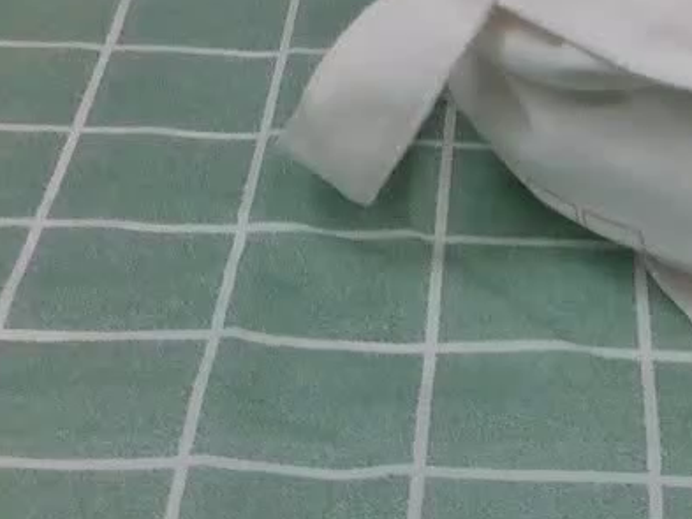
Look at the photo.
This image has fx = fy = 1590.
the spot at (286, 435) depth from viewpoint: 32.4 centimeters
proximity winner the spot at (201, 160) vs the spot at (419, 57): the spot at (419, 57)
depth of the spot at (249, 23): 45.1 centimeters
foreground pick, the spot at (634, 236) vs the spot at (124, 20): the spot at (634, 236)
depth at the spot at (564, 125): 31.8 centimeters
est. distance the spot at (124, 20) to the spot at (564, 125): 17.4 centimeters
